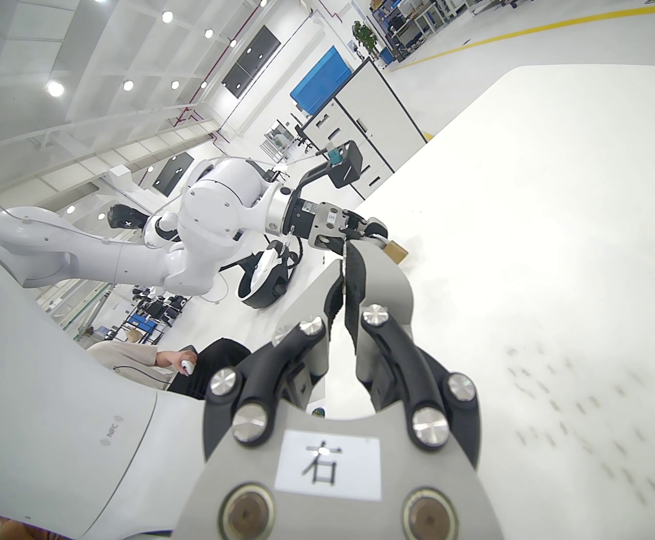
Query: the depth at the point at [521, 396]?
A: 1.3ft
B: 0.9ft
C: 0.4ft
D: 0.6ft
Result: D
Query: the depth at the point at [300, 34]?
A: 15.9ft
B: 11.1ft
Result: A
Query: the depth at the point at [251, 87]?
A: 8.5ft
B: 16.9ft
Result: B
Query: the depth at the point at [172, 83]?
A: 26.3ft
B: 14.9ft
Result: B
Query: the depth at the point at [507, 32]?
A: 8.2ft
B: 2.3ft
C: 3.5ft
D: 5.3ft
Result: A
